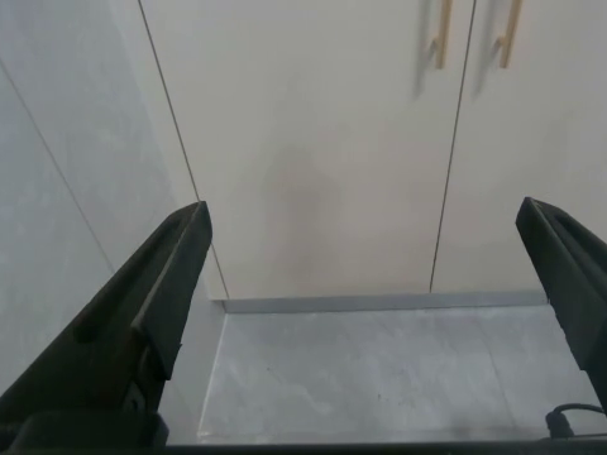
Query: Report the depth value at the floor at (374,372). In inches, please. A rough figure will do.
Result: 32in
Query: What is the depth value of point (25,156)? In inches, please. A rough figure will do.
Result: 15in
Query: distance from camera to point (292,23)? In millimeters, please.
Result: 511mm
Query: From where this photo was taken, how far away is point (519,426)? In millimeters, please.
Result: 702mm
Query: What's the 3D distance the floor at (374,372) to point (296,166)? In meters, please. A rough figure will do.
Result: 0.45m
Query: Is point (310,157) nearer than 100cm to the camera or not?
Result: yes
